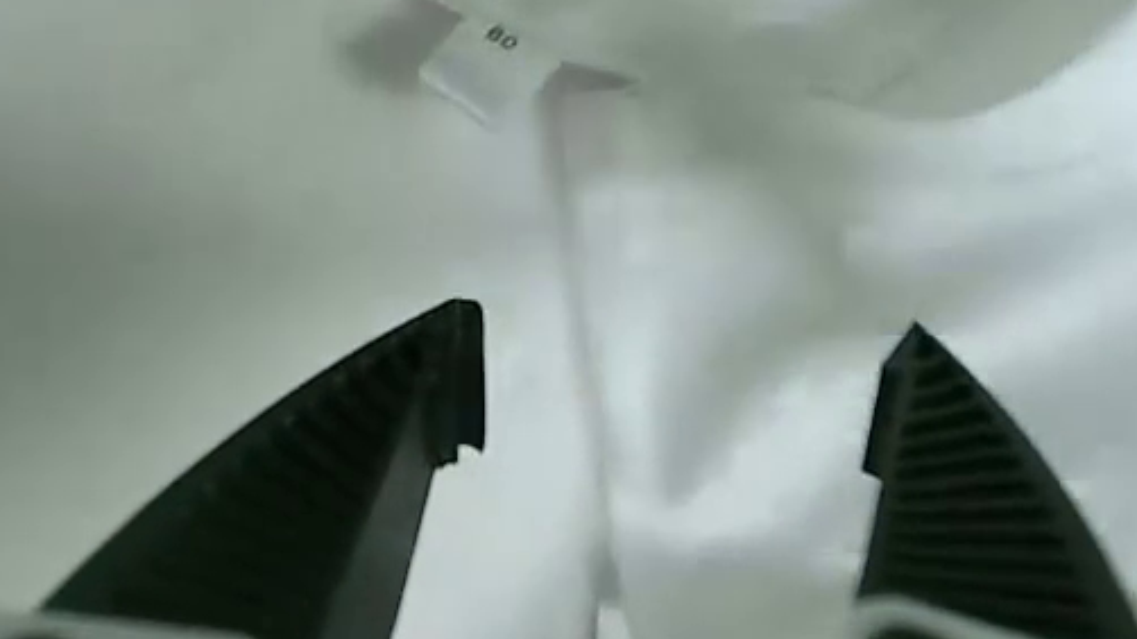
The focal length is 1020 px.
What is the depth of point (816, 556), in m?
0.163
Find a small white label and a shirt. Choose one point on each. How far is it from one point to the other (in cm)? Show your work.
Small white label: pixel (490, 69), depth ≈ 15.1 cm
Shirt: pixel (882, 98), depth ≈ 16.0 cm
Difference across the image ≈ 6.1 cm
Depth difference = 16.0 - 15.1 = 0.9 cm
Straight-line distance = sqrt(difference across the image^2 + depth difference^2) = sqrt(6.1^2 + 0.9^2) = 6.2 cm
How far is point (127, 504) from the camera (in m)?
0.146
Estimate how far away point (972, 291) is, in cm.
16.5
